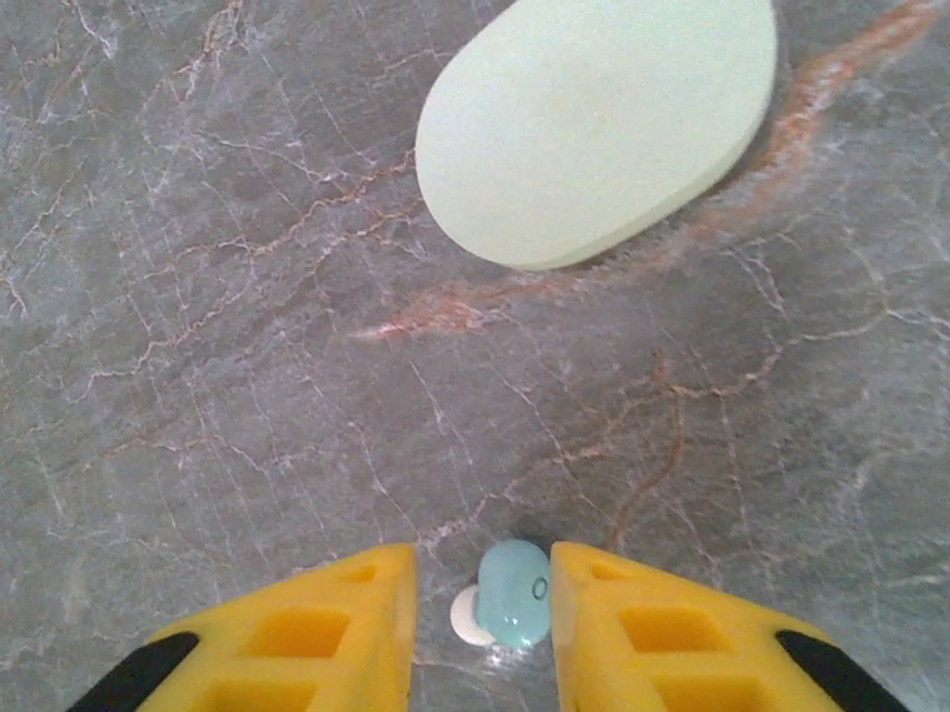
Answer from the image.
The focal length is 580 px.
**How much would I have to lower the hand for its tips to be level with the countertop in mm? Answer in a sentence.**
The tips are 34mm up.

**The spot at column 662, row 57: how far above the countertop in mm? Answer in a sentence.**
Its height is 25mm.

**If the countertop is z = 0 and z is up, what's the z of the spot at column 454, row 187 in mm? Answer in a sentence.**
Its height is 24mm.

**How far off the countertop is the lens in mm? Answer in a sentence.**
The camera is at 117mm.

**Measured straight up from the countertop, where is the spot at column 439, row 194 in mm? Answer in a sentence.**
It's 24mm up.

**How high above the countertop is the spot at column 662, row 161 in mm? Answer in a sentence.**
It's 24mm up.

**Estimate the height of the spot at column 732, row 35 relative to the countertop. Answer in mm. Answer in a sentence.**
It's 24mm up.

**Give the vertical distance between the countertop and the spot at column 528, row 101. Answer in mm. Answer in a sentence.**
It's 25mm up.

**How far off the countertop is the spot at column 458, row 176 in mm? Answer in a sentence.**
It's 25mm up.

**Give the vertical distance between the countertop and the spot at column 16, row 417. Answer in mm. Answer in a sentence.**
It's 0mm up.

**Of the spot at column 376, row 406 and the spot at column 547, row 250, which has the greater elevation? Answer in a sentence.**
The spot at column 547, row 250 is higher.

